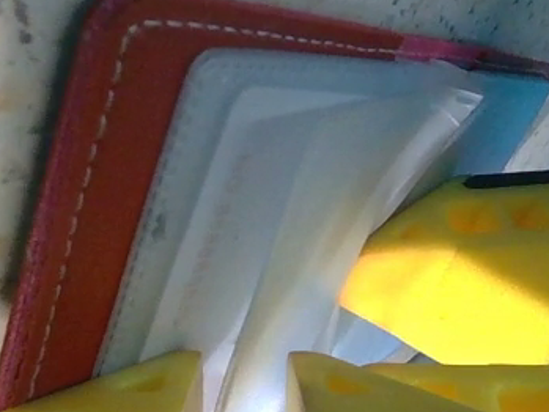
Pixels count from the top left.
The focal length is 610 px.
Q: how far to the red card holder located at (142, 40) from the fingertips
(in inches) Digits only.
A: 2
